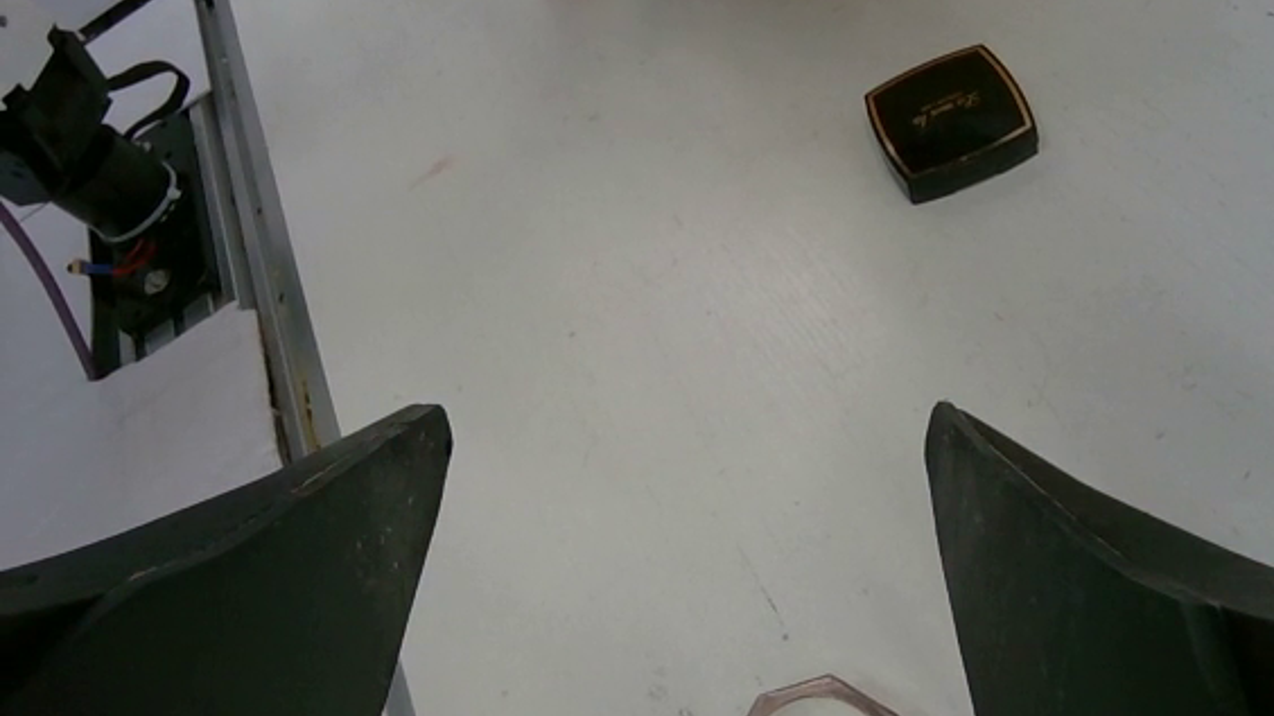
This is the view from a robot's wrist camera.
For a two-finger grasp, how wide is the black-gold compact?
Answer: 67 mm
